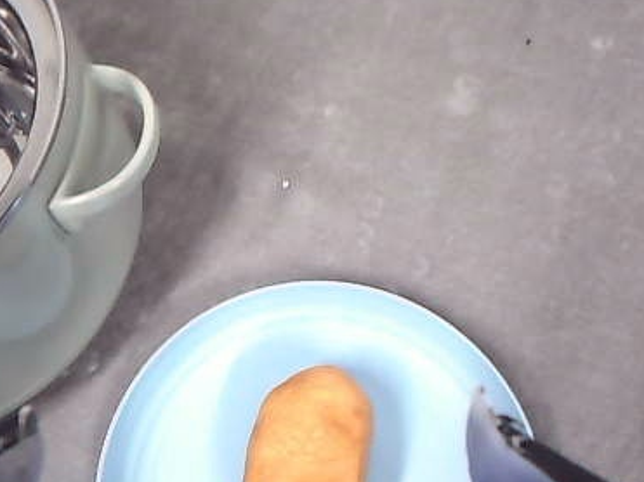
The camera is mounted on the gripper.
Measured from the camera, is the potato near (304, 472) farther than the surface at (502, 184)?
No
